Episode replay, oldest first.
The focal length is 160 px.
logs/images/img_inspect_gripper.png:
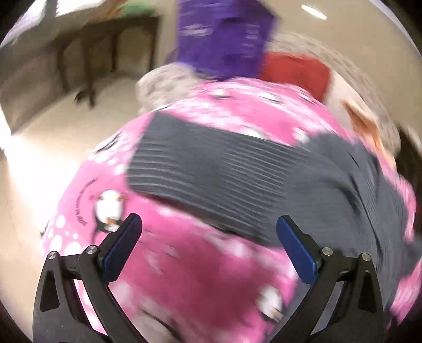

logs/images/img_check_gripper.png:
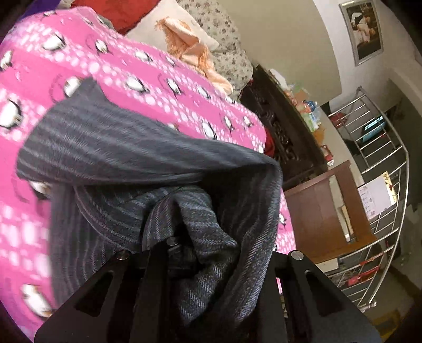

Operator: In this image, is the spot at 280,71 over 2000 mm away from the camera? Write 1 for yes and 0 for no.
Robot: 0
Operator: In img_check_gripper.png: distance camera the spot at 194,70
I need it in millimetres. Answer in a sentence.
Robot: In camera coordinates, the spot at 194,70 has a depth of 462 mm.
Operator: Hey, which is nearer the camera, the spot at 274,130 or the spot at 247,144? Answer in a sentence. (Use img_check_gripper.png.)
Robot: Between the spot at 274,130 and the spot at 247,144, the one that comes first in depth is the spot at 247,144.
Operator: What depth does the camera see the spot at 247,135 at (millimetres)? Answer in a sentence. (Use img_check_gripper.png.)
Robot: The spot at 247,135 has a depth from the camera of 540 mm.
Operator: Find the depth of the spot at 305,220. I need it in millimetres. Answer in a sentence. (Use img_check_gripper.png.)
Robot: The estimated depth of the spot at 305,220 from the camera is 601 mm.
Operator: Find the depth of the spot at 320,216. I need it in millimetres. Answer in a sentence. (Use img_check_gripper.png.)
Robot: The camera sees the spot at 320,216 at a depth of 570 mm.
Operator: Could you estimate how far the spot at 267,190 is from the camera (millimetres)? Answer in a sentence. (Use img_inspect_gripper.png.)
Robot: From the lens, the spot at 267,190 is about 193 mm away.
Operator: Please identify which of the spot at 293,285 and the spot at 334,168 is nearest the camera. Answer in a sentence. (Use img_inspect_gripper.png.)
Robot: Of the spot at 293,285 and the spot at 334,168, the shallower in depth is the spot at 293,285.
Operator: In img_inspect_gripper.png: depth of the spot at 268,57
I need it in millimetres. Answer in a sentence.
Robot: The spot at 268,57 has a depth from the camera of 634 mm.
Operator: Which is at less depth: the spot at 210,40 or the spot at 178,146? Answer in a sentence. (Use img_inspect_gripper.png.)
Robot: Checking the spot at 210,40 against the spot at 178,146, the one with less depth is the spot at 178,146.
